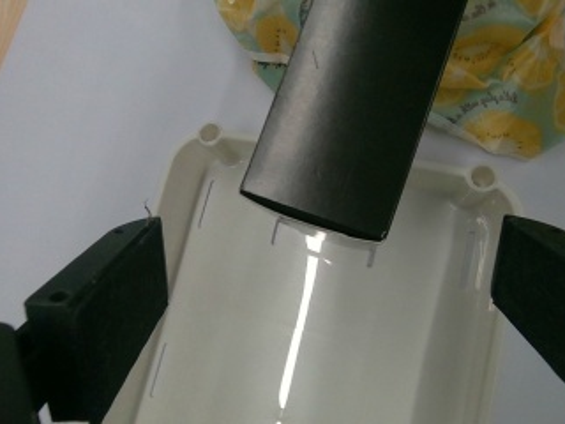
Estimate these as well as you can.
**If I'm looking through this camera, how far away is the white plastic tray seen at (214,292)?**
~10.2 inches.

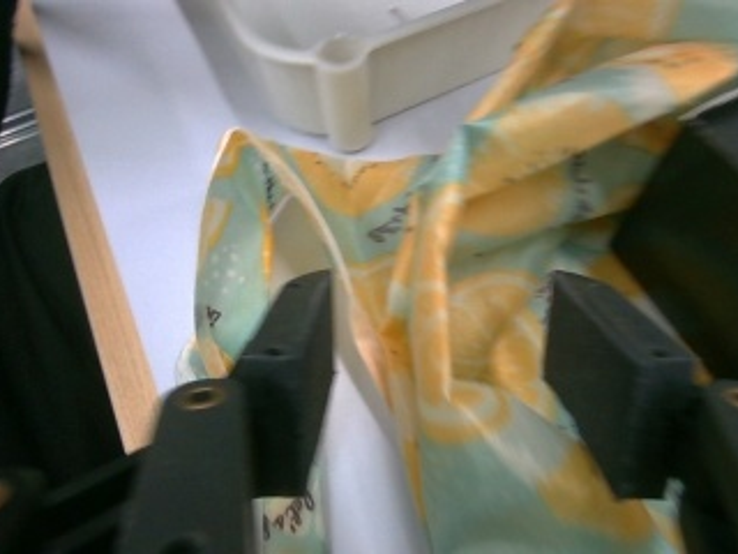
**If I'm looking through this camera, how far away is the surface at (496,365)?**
~5.2 inches.

